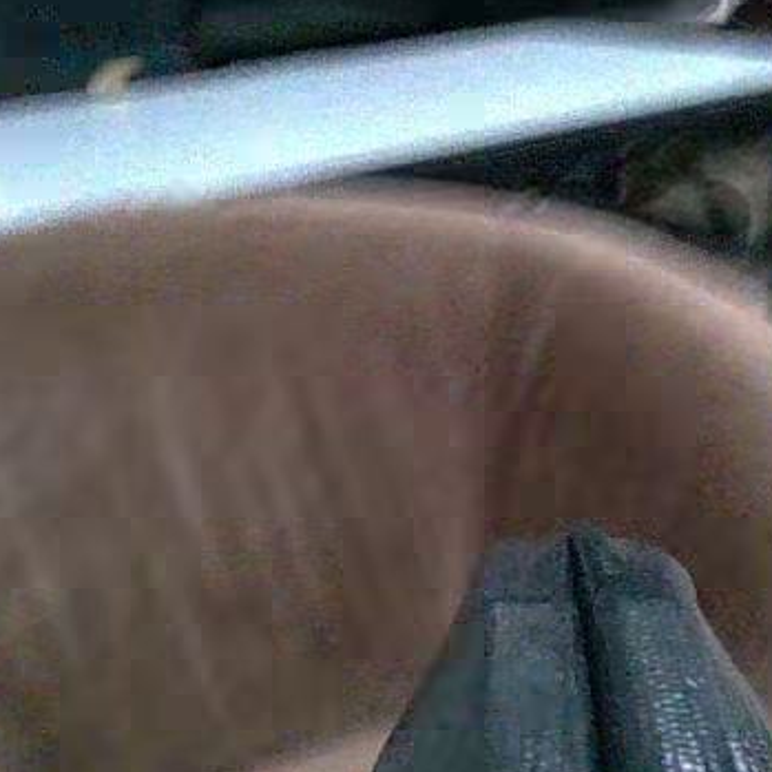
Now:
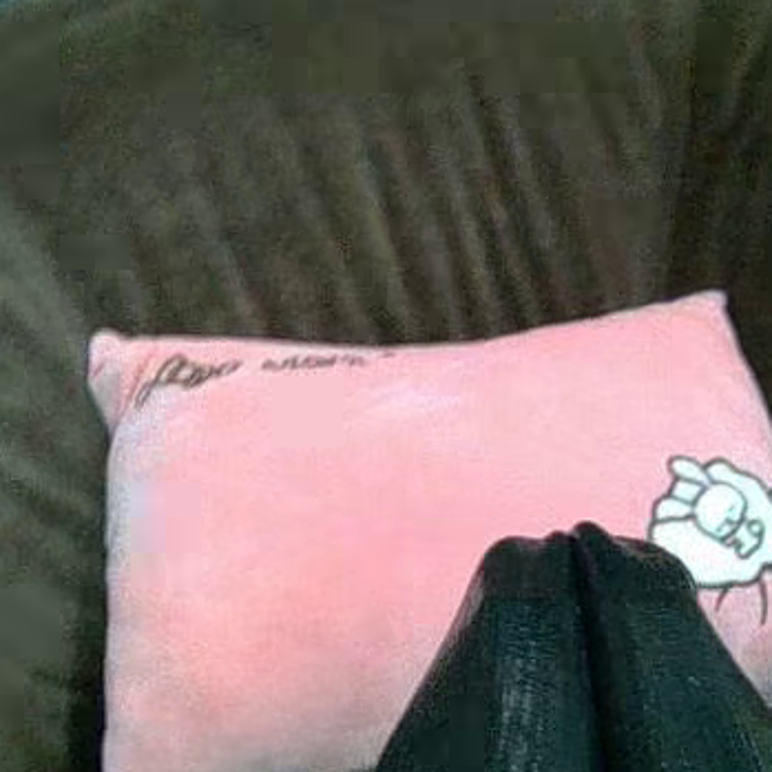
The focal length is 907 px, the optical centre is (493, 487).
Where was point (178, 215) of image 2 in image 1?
out of view
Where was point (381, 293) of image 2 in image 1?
[195, 561]
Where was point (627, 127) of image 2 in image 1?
[432, 398]
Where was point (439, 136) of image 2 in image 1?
[250, 411]
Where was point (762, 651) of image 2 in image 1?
out of view
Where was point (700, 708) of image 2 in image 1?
on the gripper
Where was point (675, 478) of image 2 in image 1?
hidden
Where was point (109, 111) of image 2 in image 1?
out of view
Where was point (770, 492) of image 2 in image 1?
hidden
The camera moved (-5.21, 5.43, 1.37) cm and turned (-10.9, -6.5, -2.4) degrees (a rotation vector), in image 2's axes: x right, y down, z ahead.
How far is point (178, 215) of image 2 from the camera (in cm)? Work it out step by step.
Same point in image 1: out of view, so can't triangulate
Depth by eye: about 53.9 cm
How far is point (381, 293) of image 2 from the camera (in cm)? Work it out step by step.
Same point in image 1: (195, 561)
Lens distortion: small
Corrected for the turn = (195, 561) rotated by (10.9, 6.5, 2.4) degrees = (306, 378)
Disparity in y = 378 - 293 = 85 px
Pixels from centre = 378 - 487 = -109 px
Depth = (focal length * move down - pixels from centre * move ahead) / disparity = (907 * 5.43 - (-109) * 1.37) / 85 = (4925.01 - (-149.33)) / 85 = 5074.34 / 85 = 59.7 cm
